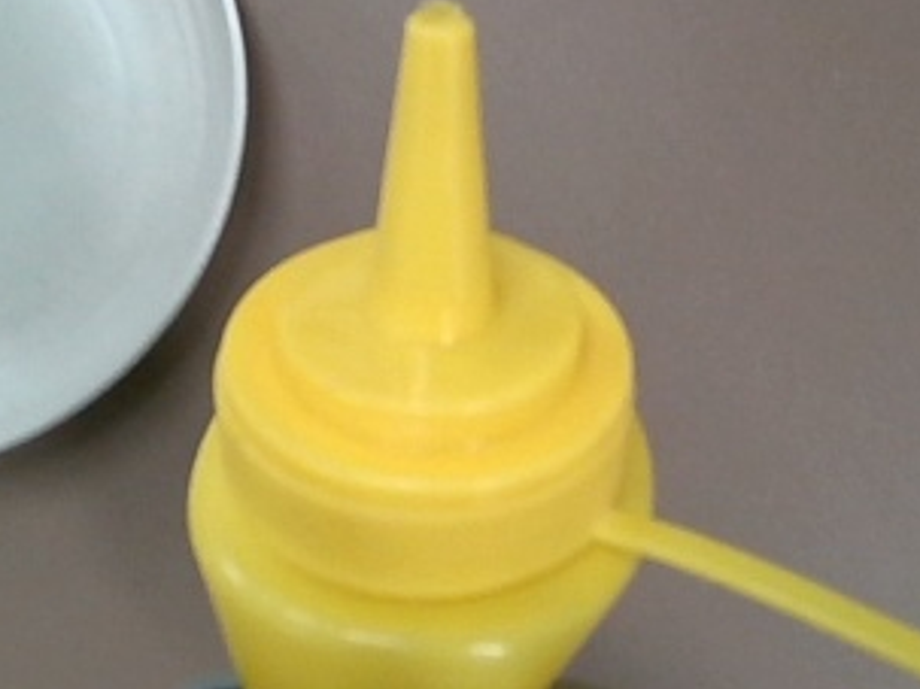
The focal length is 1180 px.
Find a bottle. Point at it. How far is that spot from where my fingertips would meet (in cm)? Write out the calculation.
Where the fingertips would meet: at (431, 639), depth ≈ 16.4 cm
Bottle: at (423, 441), depth ≈ 10.4 cm
Ahead = object depth - fingertip depth = 10.4 - 16.4 = -6.0 cm
Right of the fingertips ≈ 0.3 cm
Down from the fingertips ≈ -3.9 cm
Distance = √(ahead² + right² + down²) = √((-6.0)² + 0.3² + (-3.9)²) = 7.2 cm
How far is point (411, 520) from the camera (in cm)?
10.2
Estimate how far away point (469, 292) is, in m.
0.108
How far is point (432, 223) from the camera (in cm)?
10.4
